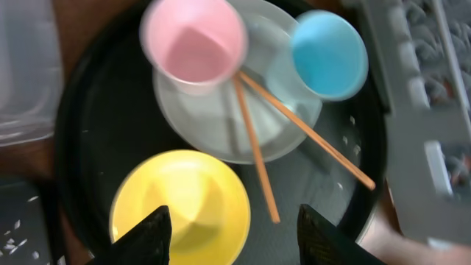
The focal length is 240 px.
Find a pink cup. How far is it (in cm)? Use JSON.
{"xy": [193, 33], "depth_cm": 22.7}
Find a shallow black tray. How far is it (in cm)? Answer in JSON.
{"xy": [113, 129], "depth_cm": 24.9}
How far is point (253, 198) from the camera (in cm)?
27.4
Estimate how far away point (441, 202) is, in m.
0.255
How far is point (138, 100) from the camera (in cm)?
25.6
